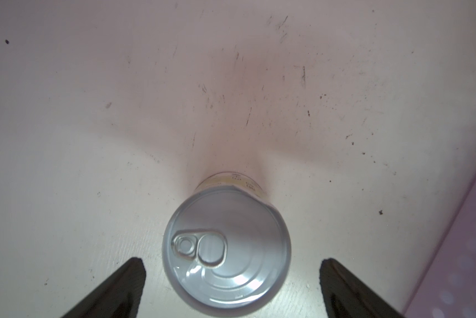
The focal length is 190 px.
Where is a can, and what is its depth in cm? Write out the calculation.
Pixel: (227, 244)
Edges: (188, 198), (265, 303)
Span in the image = √((265 − 188)² + (303 − 198)²) = 130 px
Real span ≈ 7.6 cm
Distance = focal length × real span / span in the image = 190 × 7.6 / 130 = 11.1 cm
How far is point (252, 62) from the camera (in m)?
0.161
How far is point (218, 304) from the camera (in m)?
0.114
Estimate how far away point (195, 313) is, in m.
0.177
